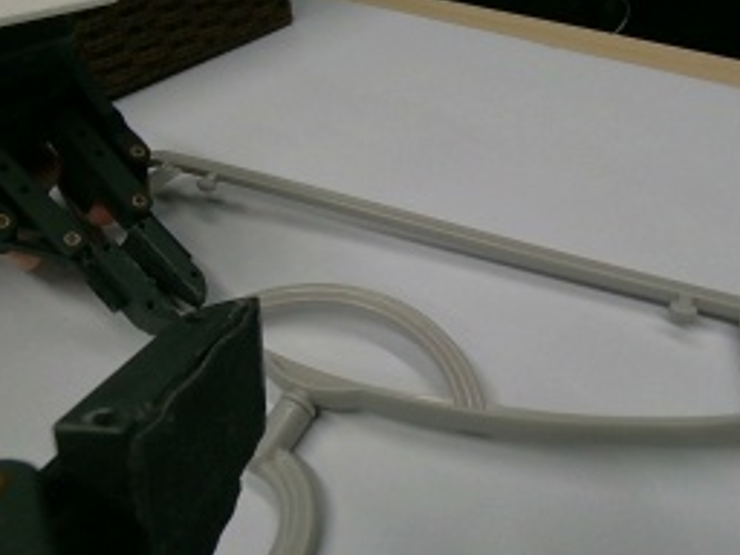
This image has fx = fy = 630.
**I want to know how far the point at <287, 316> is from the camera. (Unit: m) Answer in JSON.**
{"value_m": 0.266}

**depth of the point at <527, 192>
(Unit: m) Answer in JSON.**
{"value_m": 0.313}

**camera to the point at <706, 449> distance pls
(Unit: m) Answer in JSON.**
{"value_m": 0.191}

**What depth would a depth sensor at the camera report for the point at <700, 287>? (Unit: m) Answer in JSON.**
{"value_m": 0.242}

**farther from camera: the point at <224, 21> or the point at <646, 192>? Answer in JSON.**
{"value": "point at <224, 21>"}

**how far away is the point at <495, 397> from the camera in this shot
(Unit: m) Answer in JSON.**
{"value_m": 0.220}

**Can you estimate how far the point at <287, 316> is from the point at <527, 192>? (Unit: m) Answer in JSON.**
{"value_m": 0.137}

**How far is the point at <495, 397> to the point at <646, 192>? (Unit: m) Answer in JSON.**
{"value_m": 0.150}

